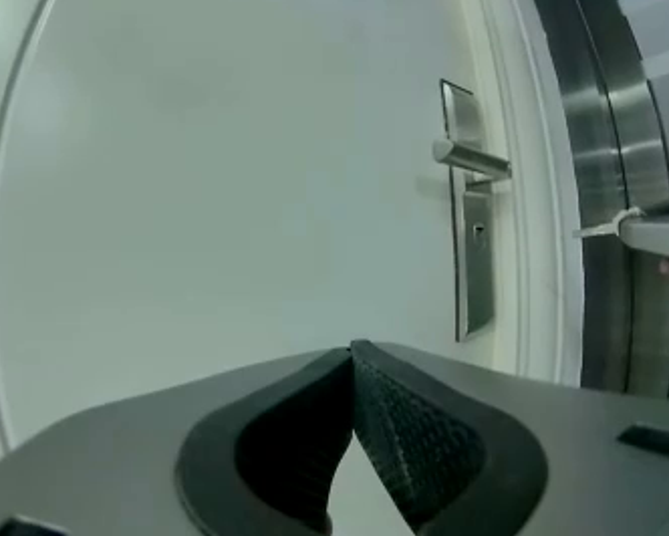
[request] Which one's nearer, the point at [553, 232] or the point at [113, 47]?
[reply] The point at [113, 47]
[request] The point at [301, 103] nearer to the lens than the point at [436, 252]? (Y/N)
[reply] Y
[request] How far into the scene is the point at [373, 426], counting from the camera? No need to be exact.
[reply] 10 centimeters
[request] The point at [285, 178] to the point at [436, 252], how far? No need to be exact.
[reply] 19 centimeters
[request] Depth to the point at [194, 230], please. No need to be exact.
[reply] 21 centimeters
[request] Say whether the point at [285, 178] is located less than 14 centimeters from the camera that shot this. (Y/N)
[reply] N
